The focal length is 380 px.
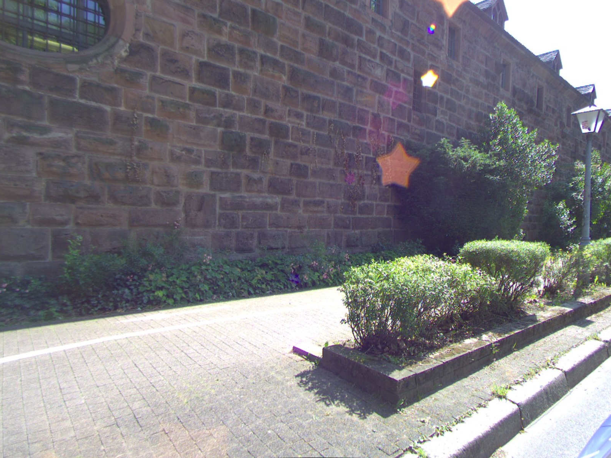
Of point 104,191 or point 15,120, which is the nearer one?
point 15,120

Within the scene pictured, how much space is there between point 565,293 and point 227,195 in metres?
6.28

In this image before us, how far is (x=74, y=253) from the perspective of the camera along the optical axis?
18.4 ft

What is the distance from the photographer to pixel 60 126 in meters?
5.95

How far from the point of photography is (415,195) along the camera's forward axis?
11.0m

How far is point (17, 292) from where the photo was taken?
566cm

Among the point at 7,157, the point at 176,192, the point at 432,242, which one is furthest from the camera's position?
the point at 432,242

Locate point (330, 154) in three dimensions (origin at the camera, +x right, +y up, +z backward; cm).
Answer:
(62, 180, -949)

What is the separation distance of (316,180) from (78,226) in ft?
16.7

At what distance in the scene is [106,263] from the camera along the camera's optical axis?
5.85m

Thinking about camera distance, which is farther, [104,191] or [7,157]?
[104,191]

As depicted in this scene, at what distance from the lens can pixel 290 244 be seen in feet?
29.0

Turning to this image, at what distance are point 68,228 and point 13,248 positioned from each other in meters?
0.73

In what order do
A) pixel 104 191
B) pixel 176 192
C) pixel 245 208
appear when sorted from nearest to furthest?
pixel 104 191 → pixel 176 192 → pixel 245 208

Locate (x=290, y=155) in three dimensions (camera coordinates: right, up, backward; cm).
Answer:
(-35, 162, -871)

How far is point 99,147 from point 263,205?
128 inches

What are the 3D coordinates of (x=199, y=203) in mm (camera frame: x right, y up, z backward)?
(-2057, 482, -7442)

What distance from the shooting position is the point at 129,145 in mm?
6571

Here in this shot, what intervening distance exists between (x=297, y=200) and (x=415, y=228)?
479cm

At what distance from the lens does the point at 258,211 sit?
830 cm

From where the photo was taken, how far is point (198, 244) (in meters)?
7.42

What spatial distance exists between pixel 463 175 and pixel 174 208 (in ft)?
26.5

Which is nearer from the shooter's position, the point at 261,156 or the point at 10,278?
the point at 10,278
